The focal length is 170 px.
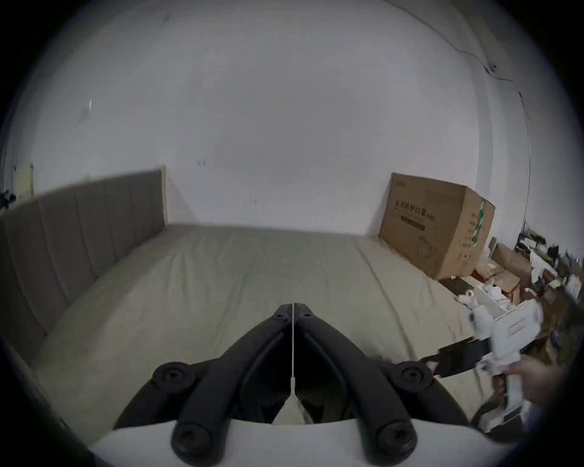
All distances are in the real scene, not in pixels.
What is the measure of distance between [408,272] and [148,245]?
4.152 feet

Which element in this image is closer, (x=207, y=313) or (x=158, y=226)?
(x=207, y=313)

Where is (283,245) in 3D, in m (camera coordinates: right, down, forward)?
(-0.043, 0.054, 0.859)

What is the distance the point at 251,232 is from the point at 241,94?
2.740 ft

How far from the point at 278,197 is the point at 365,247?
1.963ft

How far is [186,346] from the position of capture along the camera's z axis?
27.9cm

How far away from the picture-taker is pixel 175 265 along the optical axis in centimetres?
54.8

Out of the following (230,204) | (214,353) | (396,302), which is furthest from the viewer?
(230,204)

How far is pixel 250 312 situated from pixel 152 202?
0.837 metres

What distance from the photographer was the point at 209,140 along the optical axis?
2.750ft

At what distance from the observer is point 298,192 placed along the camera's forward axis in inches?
40.48

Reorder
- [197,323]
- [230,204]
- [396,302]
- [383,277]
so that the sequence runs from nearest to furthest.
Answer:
[197,323]
[396,302]
[383,277]
[230,204]

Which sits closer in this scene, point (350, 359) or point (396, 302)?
point (350, 359)

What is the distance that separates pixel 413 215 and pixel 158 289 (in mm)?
1269

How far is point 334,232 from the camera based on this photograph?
3.770 feet

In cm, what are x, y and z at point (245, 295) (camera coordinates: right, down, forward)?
(-13.8, 18.0, 48.2)

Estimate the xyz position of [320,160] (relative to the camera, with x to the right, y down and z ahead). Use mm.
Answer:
(169, -446, 972)

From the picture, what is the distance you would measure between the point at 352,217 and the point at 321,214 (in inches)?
9.01

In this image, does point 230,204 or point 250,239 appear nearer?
point 250,239

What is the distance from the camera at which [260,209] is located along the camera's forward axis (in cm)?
103.2

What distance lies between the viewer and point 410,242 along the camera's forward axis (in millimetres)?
894

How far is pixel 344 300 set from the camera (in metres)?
0.506

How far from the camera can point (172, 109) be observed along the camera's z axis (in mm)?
711
